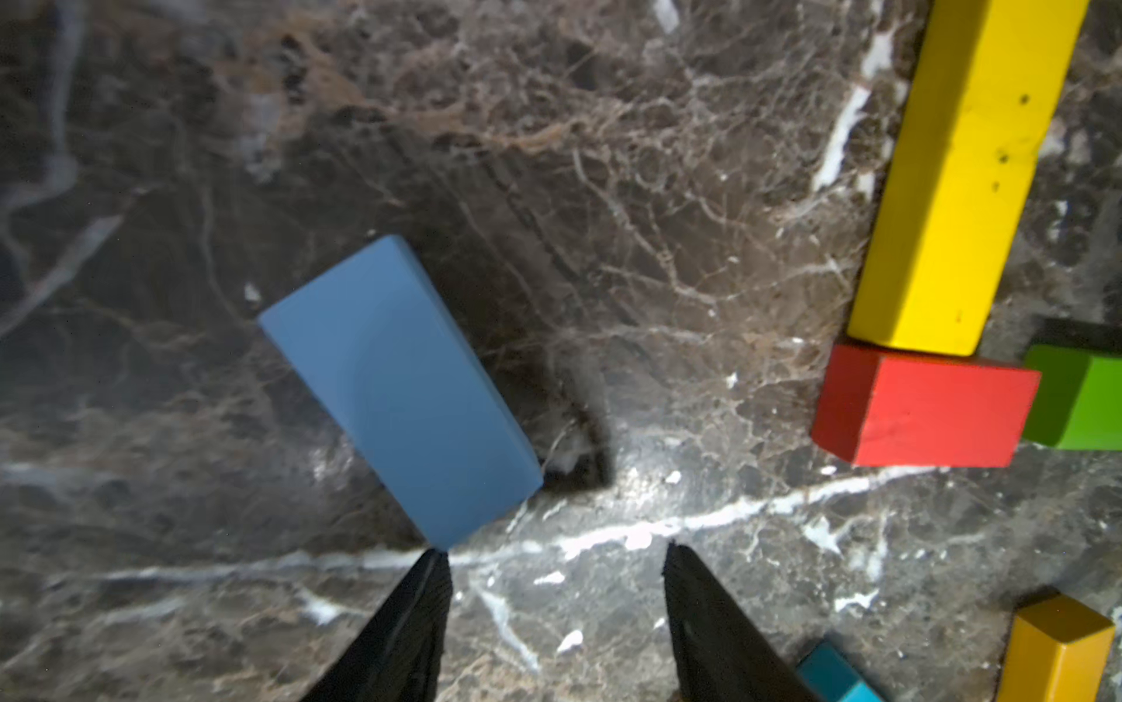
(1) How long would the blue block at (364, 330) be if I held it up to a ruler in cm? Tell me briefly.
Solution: Roughly 5.9 centimetres.
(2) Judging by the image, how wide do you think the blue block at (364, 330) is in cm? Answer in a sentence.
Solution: I'd say 2.9 centimetres.
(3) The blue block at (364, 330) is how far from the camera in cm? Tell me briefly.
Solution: Estimated at 7.6 centimetres.
